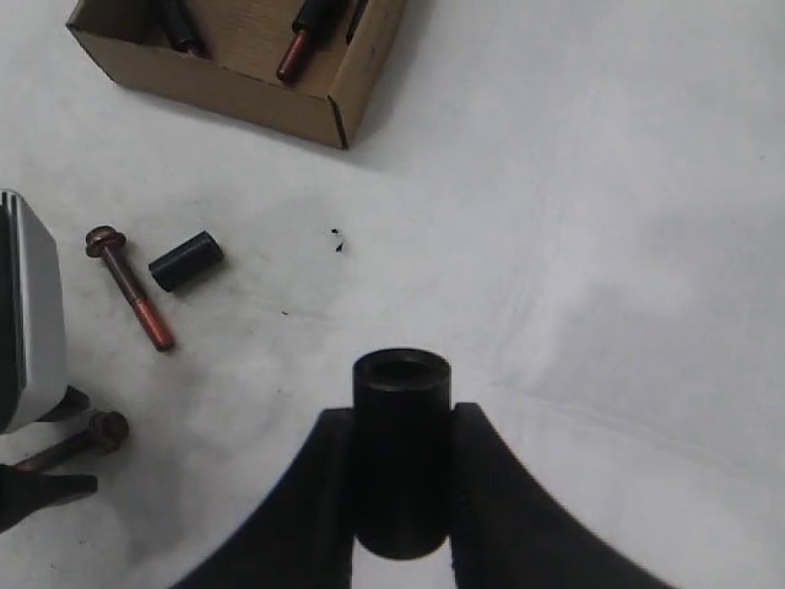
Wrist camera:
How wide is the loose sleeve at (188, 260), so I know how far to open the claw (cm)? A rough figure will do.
My estimate is 2 cm.
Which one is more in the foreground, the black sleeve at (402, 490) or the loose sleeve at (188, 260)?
The black sleeve is in front.
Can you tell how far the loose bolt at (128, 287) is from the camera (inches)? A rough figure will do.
Roughly 12 in.
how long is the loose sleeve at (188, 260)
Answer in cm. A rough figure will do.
I make the loose sleeve at (188, 260) about 4 cm.
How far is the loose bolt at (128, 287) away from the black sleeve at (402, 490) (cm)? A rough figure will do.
They're about 25 cm apart.
